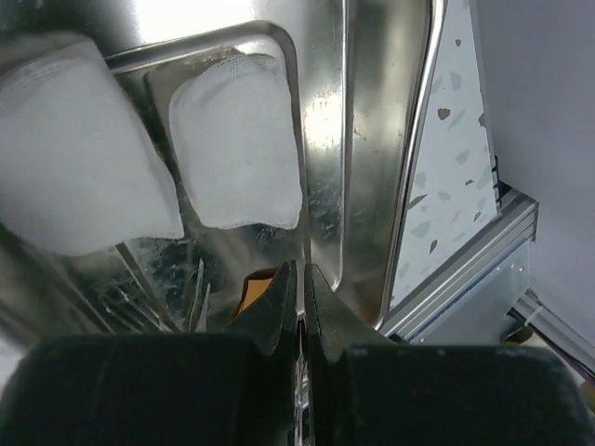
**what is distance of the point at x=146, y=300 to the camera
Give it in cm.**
about 18.4 cm

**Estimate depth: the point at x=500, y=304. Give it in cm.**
about 53.8 cm

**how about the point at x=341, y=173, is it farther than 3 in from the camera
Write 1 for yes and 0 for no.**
1

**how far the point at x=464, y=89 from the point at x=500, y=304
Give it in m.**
about 0.426 m

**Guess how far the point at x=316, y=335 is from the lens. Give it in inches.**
about 3.0 in

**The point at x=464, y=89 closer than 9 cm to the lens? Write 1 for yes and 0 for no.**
0

